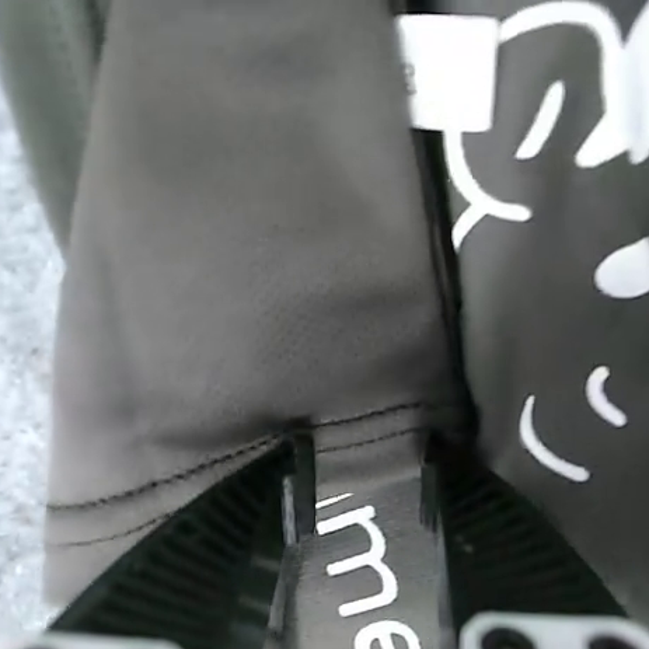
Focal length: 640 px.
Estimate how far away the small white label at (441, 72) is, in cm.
9.6
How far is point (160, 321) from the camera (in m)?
0.119
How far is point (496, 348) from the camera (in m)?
0.118
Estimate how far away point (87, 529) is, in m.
0.136
